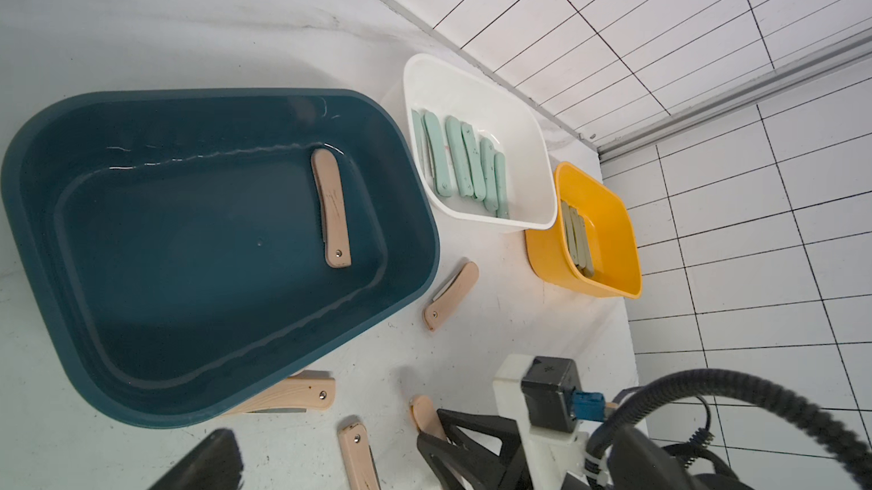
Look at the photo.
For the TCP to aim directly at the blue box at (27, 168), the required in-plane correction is 0.173 m left and 0.033 m up.
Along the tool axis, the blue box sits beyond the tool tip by 0.102 m.
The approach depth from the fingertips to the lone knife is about 0.234 m.
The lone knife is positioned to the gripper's left.
